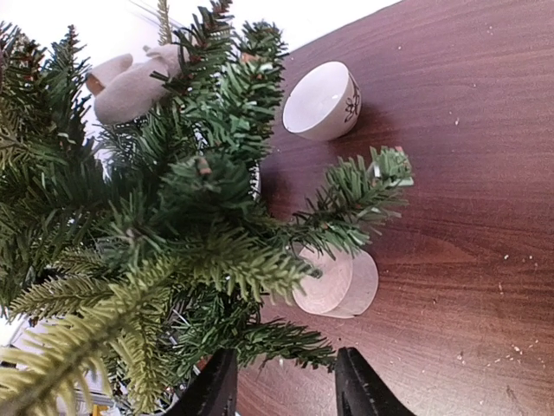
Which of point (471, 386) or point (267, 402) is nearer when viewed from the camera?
point (471, 386)

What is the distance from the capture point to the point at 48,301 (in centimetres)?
8.4

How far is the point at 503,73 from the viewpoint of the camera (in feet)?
0.762

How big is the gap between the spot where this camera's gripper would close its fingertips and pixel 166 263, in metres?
0.054

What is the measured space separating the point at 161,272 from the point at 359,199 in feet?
0.249

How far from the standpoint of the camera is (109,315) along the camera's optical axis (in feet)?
0.229

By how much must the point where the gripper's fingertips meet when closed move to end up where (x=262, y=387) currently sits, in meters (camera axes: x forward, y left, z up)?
(0.235, 0.025, -0.178)

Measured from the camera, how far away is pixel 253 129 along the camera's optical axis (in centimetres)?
10.7

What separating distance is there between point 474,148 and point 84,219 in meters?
0.311

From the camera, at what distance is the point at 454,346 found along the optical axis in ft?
0.634

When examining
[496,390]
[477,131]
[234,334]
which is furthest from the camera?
[477,131]

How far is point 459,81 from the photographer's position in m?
0.275

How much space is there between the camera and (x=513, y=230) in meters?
0.190

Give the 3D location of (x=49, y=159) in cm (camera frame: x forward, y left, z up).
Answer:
(9.6, 9.7, 1.9)

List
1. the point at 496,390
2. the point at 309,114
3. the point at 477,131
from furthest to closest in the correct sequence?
the point at 309,114 > the point at 477,131 > the point at 496,390

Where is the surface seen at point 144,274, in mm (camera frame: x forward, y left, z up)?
(90, 46, -23)

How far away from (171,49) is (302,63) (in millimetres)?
506

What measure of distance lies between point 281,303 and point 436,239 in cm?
20.8

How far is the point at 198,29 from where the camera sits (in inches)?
4.59

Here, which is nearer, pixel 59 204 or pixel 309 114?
pixel 59 204

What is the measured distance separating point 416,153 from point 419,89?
0.095 metres

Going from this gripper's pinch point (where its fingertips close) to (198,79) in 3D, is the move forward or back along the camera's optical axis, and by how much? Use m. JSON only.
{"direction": "forward", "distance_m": 0.038}

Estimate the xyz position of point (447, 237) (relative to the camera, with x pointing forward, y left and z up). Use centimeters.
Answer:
(23.7, -15.1, -2.8)

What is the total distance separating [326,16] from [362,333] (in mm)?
595

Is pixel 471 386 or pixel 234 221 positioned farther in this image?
pixel 471 386

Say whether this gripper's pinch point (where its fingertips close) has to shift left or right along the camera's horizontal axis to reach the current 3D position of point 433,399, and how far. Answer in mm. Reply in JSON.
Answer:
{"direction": "right", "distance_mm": 125}

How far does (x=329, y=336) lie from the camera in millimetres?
291
